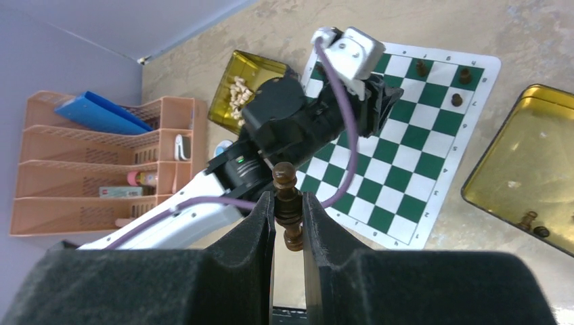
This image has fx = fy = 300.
Query: Tell me the distance from the viewpoint to pixel (x=108, y=193).
Result: 78.5 centimetres
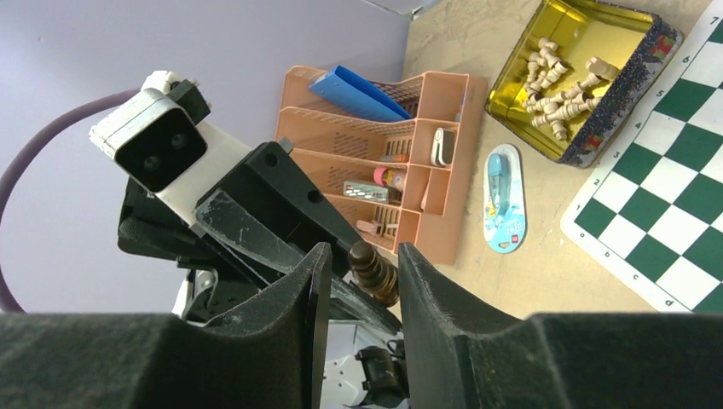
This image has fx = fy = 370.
Query: Tell me the distance from the viewpoint to pixel (x=5, y=250).
Result: 63.8 centimetres
